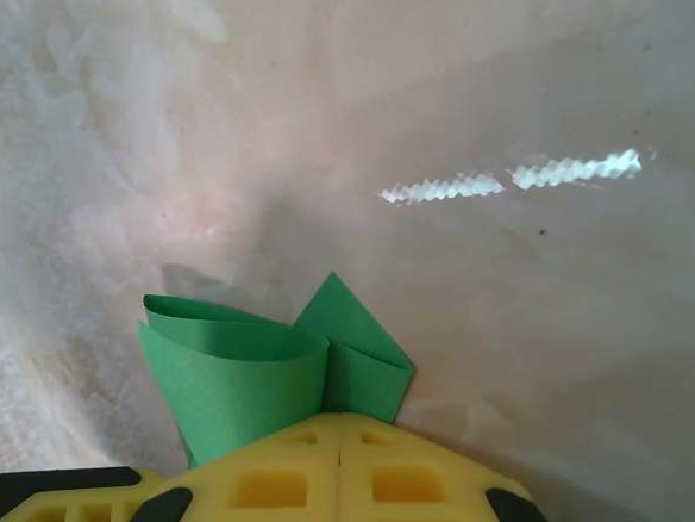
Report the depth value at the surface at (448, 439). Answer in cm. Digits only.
7.9
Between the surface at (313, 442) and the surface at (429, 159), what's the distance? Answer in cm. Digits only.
5.0
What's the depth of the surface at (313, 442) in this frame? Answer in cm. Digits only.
7.9
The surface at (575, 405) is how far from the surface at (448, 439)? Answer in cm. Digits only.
2.3
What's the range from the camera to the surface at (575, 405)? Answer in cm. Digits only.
6.4
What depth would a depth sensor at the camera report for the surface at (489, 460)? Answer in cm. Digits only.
7.5
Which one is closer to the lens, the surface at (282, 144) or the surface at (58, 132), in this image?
surface at (282, 144)
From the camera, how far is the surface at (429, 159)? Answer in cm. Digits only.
6.7
